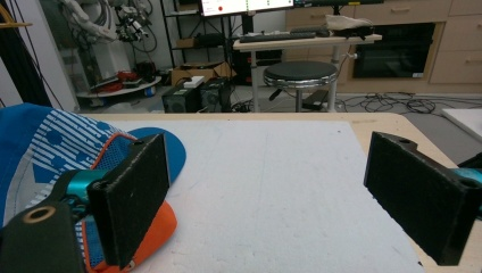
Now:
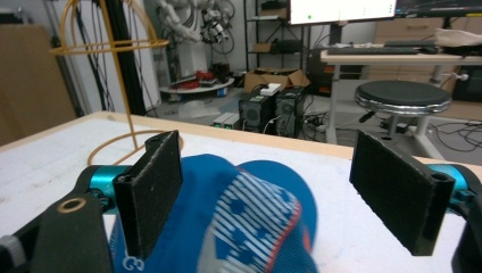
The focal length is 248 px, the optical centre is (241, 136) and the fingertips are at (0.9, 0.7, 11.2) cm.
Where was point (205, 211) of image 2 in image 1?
[10, 139]
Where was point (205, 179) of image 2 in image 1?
[12, 114]
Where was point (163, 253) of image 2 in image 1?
out of view
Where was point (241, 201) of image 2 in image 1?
[56, 131]
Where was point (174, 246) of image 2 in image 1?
out of view
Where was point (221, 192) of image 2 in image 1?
[36, 127]
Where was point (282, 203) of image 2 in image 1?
[96, 129]
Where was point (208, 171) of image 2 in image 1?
[17, 108]
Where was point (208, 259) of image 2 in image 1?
[25, 183]
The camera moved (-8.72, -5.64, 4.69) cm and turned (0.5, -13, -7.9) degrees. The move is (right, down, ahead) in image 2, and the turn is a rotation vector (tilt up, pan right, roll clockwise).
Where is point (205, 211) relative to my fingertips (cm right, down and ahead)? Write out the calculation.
Same point in image 1: (10, 139)
Lens distortion: small
Corrected for the turn = (10, 139) rotated by (-0.5, 13, 7.9) degrees = (99, 117)
Shift in x = 99 − 205 = -106 px
Pixels from centre = 99 − 241 = -142 px
Depth = (focal length × move right − pixels from centre × move ahead) / shift = (248 × (-8.72) − (-142) × 4.69) / (-106) = (-2162.56 − (-665.98)) / (-106) = -1496.58 / (-106) = 14.1 cm
Right of the camera = (x − centre x) × depth / focal length = (205 − 241) × 14.1 / 248 = -2.0 cm
Down from the camera = (y − centre y) × depth / focal length = (211 − 136) × 14.1 / 248 = 4.3 cm
Offset = (right, down, depth) − fingertips = (-2.0, 4.3, 14.1) − (0.9, 0.7, 11.2) = (-2.9, 3.6, 2.9) cm
Between the fingers? no
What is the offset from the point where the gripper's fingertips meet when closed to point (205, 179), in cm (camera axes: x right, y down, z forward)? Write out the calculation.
Same point in image 1: (12, 114)
Lens distortion: small
Corrected for the turn = (12, 114) rotated by (-0.5, 13, 7.9) degrees = (103, 96)
Shift in x = 103 − 205 = -102 px
Pixels from centre = 103 − 241 = -138 px
Depth = (focal length × move right − pixels from centre × move ahead) / shift = (248 × (-8.72) − (-138) × 4.69) / (-102) = (-2162.56 − (-647.22)) / (-102) = -1515.34 / (-102) = 14.9 cm
Right of the camera = (x − centre x) × depth / focal length = (205 − 241) × 14.9 / 248 = -2.2 cm
Down from the camera = (y − centre y) × depth / focal length = (179 − 136) × 14.9 / 248 = 2.6 cm
Offset = (right, down, depth) − fingertips = (-2.2, 2.6, 14.9) − (0.9, 0.7, 11.2) = (-3.1, 1.9, 3.7) cm
Between the fingers? no
